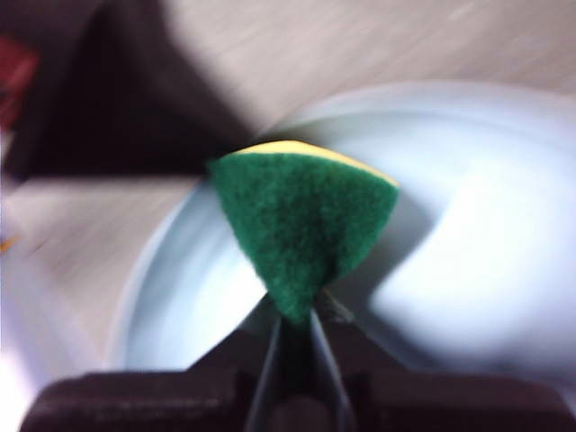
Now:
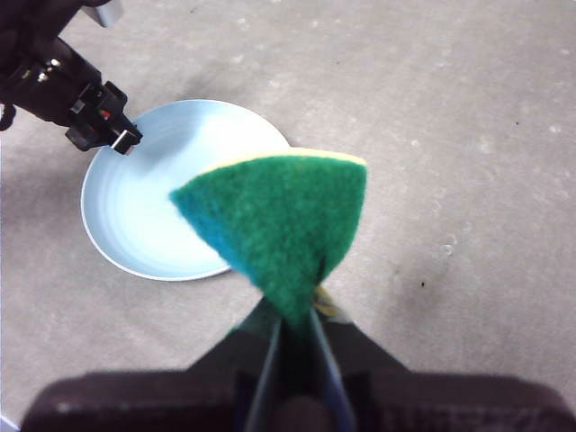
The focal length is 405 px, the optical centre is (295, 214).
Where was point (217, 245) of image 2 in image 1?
moved
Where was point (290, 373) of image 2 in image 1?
on the gripper
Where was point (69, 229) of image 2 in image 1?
hidden
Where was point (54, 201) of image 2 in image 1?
hidden
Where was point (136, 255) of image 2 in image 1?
hidden
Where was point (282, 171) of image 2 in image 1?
moved
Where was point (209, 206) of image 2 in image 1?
moved
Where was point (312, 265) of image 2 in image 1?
moved
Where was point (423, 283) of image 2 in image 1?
out of view
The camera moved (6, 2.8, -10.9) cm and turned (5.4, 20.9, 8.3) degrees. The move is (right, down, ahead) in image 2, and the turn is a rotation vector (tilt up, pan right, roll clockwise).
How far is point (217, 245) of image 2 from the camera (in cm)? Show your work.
Match in image 1: it moved, so can't triangulate
Depth ≈ 11.5 cm
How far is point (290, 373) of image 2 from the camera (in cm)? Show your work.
Match in image 1: it moves with the camera, so can't triangulate
Depth ≈ 10.8 cm
